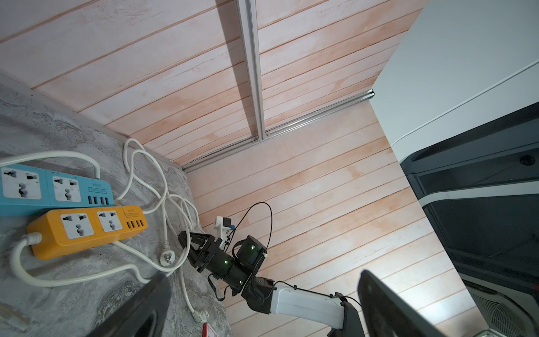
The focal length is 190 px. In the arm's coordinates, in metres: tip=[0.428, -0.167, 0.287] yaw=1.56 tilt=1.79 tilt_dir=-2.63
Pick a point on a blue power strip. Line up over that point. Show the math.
Blue power strip: at (52, 190)
Where the gripper would land: below the picture
Offset right in the picture ≈ -0.156 m
Offset up in the picture ≈ 0.150 m
Picture right, in the arm's axes = (cos(yaw), sin(yaw)) = (cos(1.56), sin(1.56)) = (0.011, 1.000)
Picture up, in the arm's axes = (-sin(yaw), cos(yaw)) = (-1.000, 0.011)
Move = offset right * picture right + offset up * picture up = -0.156 * (0.011, 1.000) + 0.150 * (-1.000, 0.011) = (-0.152, -0.154) m
Target = tip + move = (0.428, -0.167) + (-0.152, -0.154) = (0.276, -0.321) m
Distance to move = sqrt((-0.152)^2 + (-0.154)^2) = 0.216 m
Lined up to begin with (within 0.02 m)? 0.216 >= 0.02, so no
